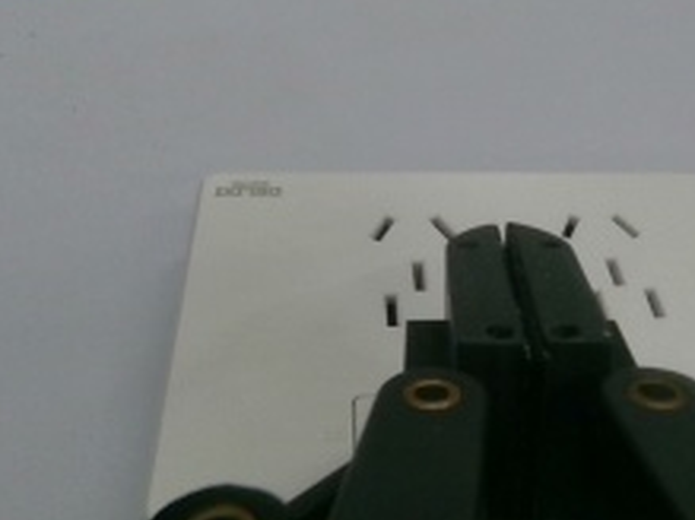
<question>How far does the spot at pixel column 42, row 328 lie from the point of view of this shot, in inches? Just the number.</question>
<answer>6.7</answer>
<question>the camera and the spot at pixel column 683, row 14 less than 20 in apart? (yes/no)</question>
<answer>Yes</answer>
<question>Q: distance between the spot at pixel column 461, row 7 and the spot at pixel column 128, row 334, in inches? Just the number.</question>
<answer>7.5</answer>
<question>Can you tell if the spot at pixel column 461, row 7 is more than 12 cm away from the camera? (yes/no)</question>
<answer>Yes</answer>
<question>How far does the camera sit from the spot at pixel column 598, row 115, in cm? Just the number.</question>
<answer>23.0</answer>
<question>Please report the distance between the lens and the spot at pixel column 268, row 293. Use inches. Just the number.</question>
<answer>5.7</answer>
